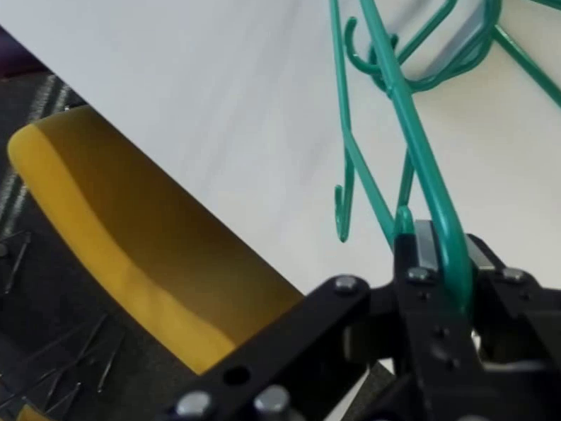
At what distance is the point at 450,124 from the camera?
1.387 ft

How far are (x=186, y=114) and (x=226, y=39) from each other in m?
0.104

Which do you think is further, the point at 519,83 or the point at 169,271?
the point at 169,271

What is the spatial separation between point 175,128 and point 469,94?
34.5 cm

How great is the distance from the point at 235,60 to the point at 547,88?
12.27 inches

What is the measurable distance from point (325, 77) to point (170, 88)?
0.657 feet

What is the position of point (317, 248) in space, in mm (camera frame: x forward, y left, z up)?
(540, -43, -42)

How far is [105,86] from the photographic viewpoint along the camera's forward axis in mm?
630

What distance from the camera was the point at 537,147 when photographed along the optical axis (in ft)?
1.278

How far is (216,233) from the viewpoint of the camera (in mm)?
811

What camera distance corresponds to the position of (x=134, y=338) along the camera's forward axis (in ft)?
6.738

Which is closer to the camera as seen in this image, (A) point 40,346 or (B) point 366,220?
(B) point 366,220

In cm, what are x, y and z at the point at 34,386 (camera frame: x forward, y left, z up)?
(246.6, 113.7, -82.2)

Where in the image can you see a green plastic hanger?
(414, 126)

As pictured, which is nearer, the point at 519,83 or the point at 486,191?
the point at 519,83

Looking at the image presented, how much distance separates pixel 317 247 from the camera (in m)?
0.539

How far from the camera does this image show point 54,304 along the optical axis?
90.14 inches

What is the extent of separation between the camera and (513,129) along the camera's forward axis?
1.296 feet
